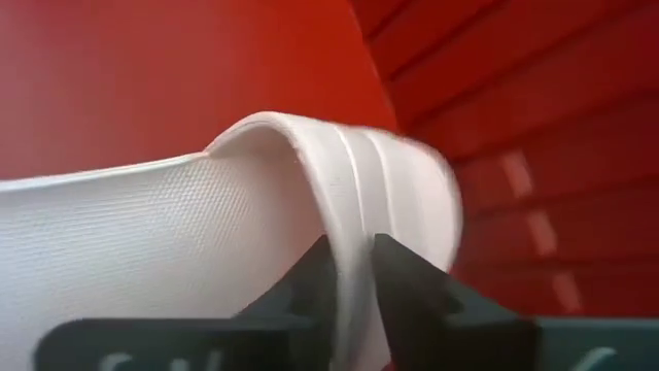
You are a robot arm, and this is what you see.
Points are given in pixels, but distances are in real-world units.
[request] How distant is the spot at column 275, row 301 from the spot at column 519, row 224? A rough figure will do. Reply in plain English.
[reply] Around 5 inches, point to point.
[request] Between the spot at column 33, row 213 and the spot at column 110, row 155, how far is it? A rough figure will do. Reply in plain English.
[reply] 2 inches
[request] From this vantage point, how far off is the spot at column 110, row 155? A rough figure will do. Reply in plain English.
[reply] Around 5 inches.
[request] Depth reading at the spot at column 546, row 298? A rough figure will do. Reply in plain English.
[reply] I'd say 6 inches.
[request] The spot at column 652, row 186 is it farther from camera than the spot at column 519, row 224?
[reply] no
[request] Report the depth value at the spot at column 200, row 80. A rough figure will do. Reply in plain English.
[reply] Roughly 6 inches.
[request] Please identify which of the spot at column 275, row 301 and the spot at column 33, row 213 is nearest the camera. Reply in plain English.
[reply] I'd say the spot at column 275, row 301.
